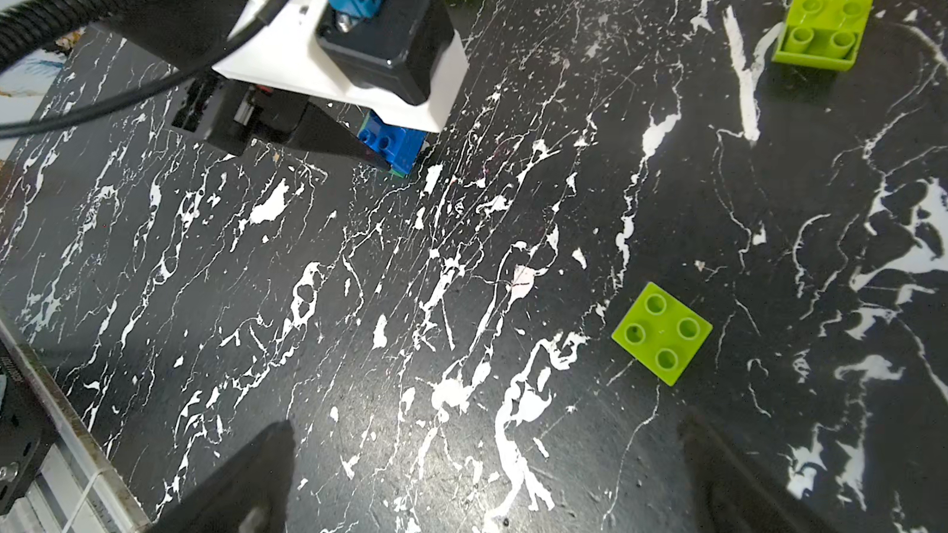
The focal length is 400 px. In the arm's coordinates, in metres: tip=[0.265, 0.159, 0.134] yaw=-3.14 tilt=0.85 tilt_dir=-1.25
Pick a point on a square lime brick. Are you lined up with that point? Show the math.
Square lime brick: at (662, 333)
Spot straight below the gripper: (574, 401)
Gap right in the picture ≈ 0.045 m
Gap up in the picture ≈ 0.030 m
Picture right, in the arm's axes = (cos(yaw), sin(yaw)) = (cos(-3.14), sin(-3.14)) = (-1.000, -0.002)
Picture up, in the arm's axes = (-sin(yaw), cos(yaw)) = (0.002, -1.000)
Move = gap right · picture right + gap up · picture up = 0.045 · (-1.000, -0.002) + 0.030 · (0.002, -1.000) = (-0.045, -0.030) m
New position = tip + move = (0.265, 0.159) + (-0.045, -0.030) = (0.220, 0.129) m
Distance to move = √((-0.045)² + (-0.030)²) = 0.054 m
Lined up (within 0.02 m)? 0.054 ≥ 0.02, so no
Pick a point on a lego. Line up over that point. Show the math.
Lego: at (831, 6)
Spot straight below the gripper: (574, 401)
Gap right in the picture ≈ 0.139 m
Gap up in the picture ≈ 0.172 m
Picture right, in the arm's axes = (cos(yaw), sin(yaw)) = (cos(-3.14), sin(-3.14)) = (-1.000, -0.002)
Picture up, in the arm's axes = (-sin(yaw), cos(yaw)) = (0.002, -1.000)
Move = gap right · picture right + gap up · picture up = 0.139 · (-1.000, -0.002) + 0.172 · (0.002, -1.000) = (-0.139, -0.172) m
New position = tip + move = (0.265, 0.159) + (-0.139, -0.172) = (0.126, -0.013) m
Distance to move = √((-0.139)² + (-0.172)²) = 0.221 m
Lined up before the move (within 0.02 m)? 0.221 ≥ 0.02, so no
